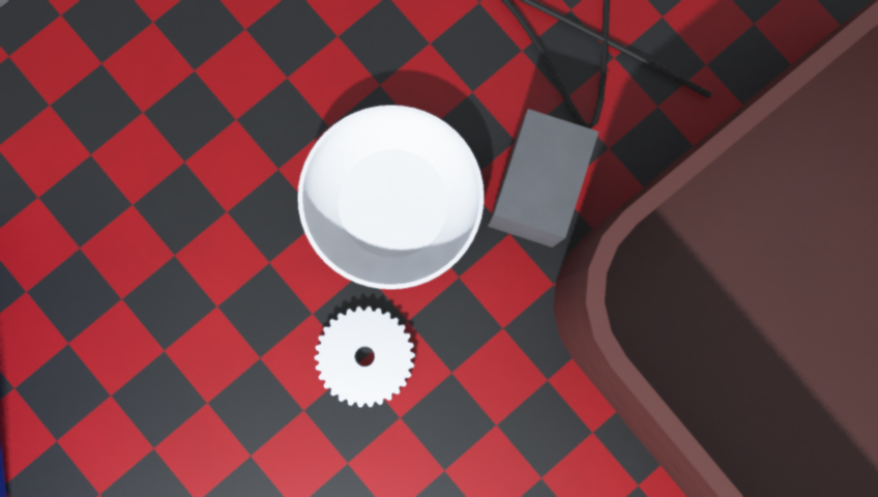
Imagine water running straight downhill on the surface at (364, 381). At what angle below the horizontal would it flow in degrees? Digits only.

0

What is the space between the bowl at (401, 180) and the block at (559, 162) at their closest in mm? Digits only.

5

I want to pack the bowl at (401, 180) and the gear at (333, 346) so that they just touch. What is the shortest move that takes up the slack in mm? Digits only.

14

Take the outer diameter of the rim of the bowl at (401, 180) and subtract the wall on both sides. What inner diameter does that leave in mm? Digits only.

91

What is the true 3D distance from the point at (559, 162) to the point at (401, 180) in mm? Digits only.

90

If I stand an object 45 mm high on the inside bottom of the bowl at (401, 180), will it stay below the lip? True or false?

false

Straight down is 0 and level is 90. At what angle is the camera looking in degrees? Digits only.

6

